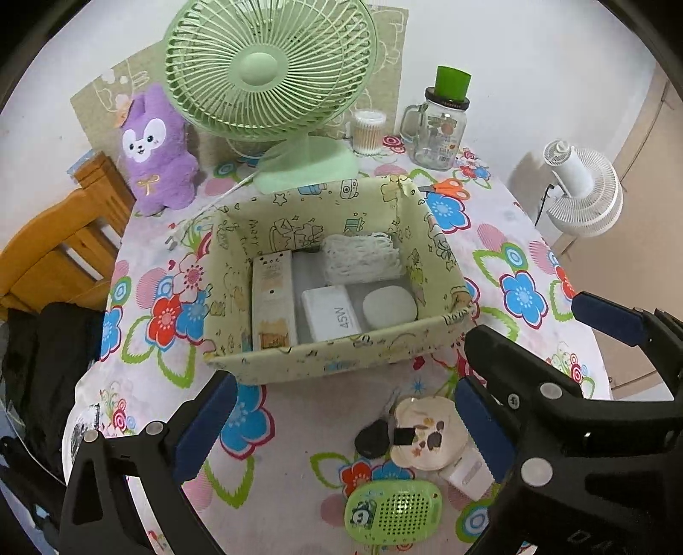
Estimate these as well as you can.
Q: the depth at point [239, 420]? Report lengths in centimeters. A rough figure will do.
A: It's about 22 cm away.
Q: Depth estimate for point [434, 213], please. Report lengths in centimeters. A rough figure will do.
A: The depth is 35 cm.
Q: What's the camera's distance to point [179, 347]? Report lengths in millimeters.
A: It's about 256 mm away.
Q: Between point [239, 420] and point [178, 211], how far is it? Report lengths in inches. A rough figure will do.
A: Close to 14 in.
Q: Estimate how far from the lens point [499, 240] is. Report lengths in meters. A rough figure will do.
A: 0.33 m, roughly.
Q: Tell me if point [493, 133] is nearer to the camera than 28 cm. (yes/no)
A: no
